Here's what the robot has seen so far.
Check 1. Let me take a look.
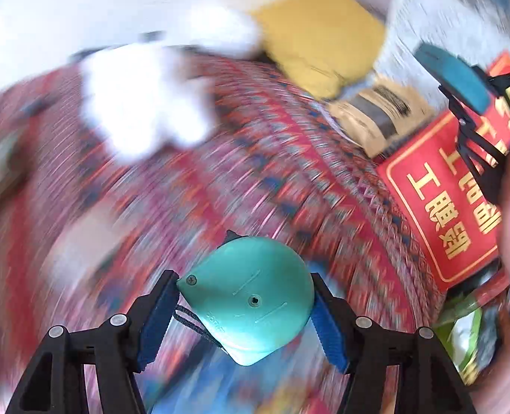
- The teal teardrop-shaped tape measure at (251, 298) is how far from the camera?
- 94 mm
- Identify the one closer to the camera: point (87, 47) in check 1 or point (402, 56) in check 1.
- point (87, 47) in check 1
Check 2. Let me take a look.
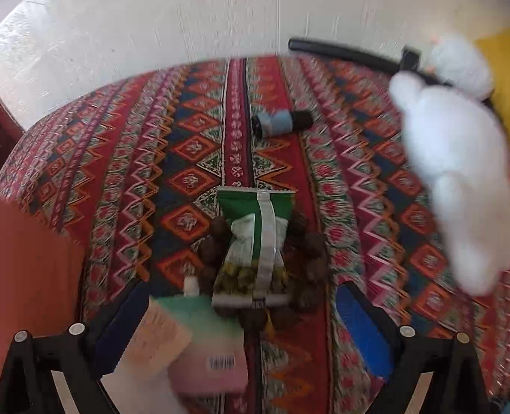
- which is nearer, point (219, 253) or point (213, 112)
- point (219, 253)
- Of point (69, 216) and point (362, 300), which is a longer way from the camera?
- point (69, 216)
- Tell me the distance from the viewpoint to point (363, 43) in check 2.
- 331 mm
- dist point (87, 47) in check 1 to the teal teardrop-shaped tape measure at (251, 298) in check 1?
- 646 mm
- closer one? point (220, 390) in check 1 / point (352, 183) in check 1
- point (220, 390) in check 1
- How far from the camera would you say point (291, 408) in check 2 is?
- 117 mm
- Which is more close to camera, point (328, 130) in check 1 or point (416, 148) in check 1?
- point (416, 148) in check 1
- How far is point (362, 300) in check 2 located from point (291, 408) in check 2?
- 110 mm
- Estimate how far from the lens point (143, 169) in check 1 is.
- 250 mm
